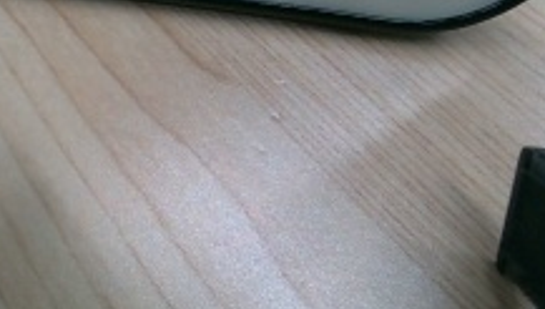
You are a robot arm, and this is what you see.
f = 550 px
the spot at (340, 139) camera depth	109 mm.
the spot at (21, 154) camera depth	99 mm.
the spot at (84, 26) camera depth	113 mm.
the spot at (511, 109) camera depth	117 mm.
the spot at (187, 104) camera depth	108 mm.
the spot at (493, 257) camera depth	103 mm.
